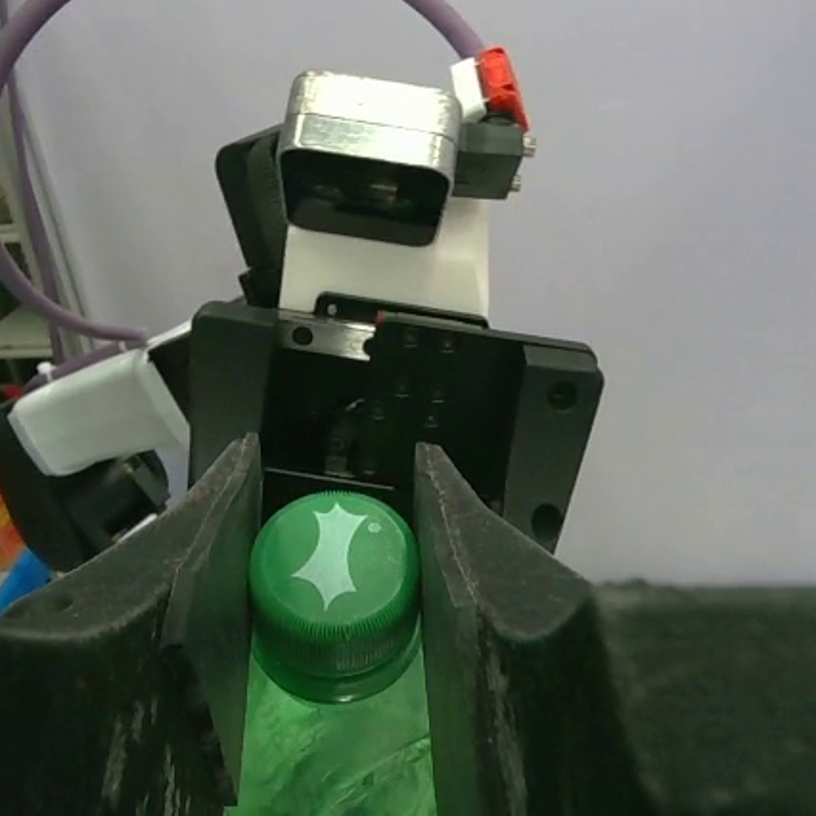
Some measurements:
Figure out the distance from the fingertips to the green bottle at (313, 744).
2.2 in
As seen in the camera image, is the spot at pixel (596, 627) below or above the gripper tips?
below
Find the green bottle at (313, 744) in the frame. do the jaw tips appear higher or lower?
higher
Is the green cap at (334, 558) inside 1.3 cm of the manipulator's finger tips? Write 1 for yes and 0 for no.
0
